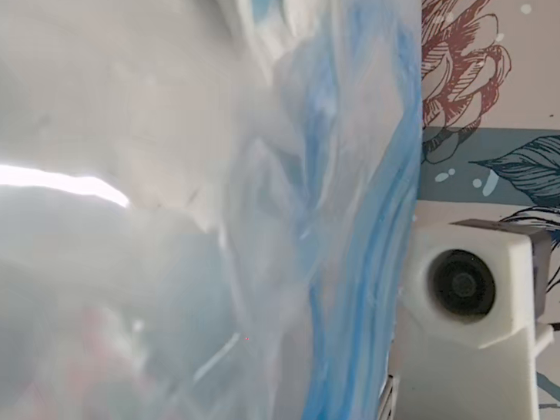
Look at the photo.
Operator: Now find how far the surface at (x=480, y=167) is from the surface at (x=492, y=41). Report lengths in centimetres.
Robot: 14.0
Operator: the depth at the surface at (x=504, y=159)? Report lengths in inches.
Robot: 24.8
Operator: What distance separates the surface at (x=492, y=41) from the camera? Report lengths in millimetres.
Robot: 635
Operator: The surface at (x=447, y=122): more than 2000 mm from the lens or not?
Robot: no
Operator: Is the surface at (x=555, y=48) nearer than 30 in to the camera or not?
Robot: yes
